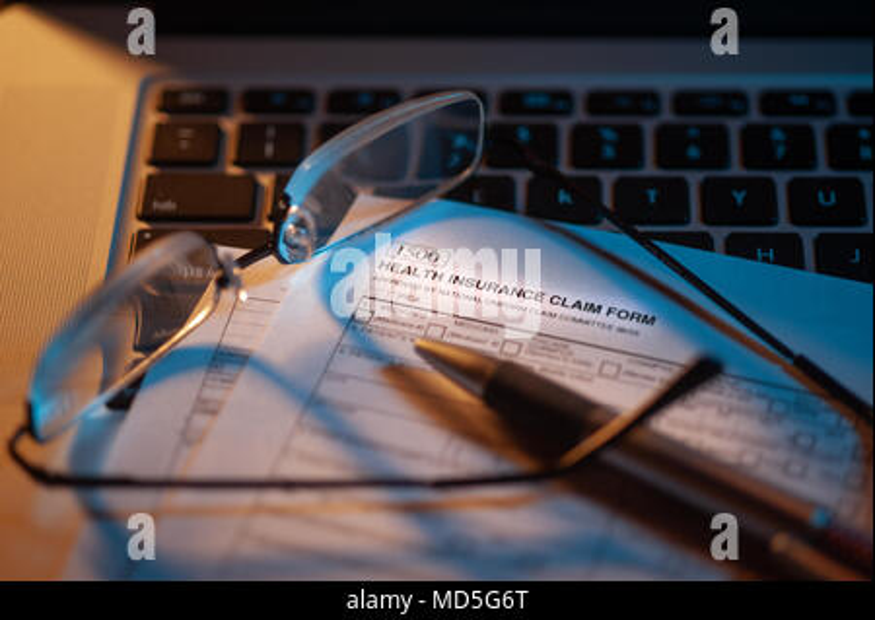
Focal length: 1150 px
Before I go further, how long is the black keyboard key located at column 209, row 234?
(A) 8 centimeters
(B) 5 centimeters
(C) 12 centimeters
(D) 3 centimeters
D

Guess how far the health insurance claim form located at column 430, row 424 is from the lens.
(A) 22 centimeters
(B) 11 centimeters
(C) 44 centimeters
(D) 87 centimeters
A

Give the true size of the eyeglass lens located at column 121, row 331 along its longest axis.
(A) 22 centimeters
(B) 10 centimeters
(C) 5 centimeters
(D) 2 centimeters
C

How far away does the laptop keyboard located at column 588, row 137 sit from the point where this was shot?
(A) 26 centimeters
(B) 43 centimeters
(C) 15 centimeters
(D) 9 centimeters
A

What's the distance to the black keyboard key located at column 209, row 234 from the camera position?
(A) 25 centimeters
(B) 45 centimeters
A

